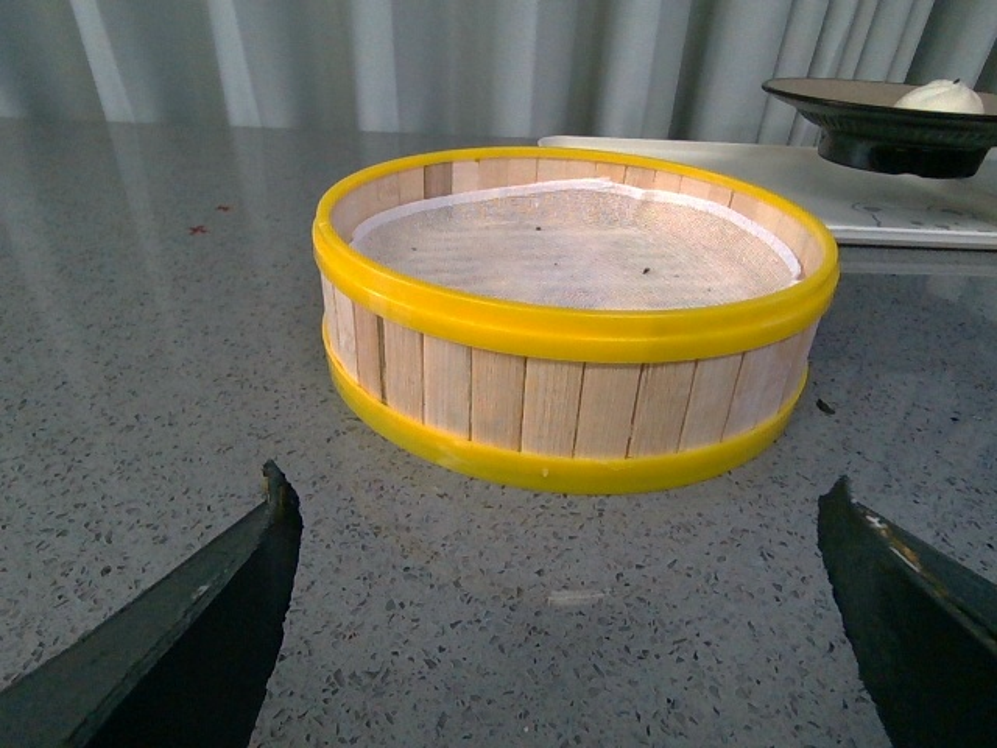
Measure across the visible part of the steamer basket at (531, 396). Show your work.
Actual size ≈ 17.5 cm
Edges: (325, 295), (809, 345)
Size in the image = sqrt((809 - 325)^2 + (345 - 295)^2) = 487 px
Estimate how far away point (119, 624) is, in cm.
6.8
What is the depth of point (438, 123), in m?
0.720
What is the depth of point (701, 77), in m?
0.694
